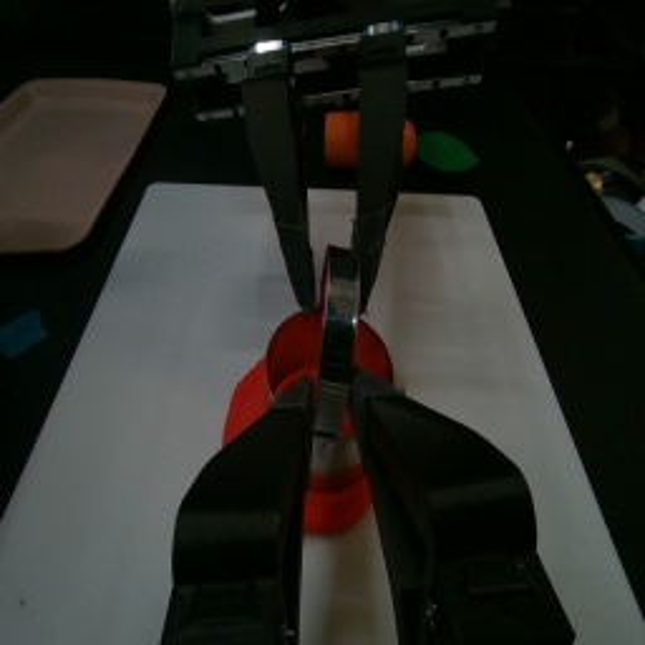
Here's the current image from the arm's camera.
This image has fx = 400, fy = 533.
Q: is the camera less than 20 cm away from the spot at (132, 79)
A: No
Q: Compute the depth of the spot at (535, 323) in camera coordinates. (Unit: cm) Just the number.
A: 24.2
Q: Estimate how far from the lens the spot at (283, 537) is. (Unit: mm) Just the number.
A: 73
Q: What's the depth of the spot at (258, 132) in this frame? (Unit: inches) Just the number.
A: 6.4
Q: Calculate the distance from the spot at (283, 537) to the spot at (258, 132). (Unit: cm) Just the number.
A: 12.7
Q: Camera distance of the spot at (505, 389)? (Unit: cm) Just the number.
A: 21.2
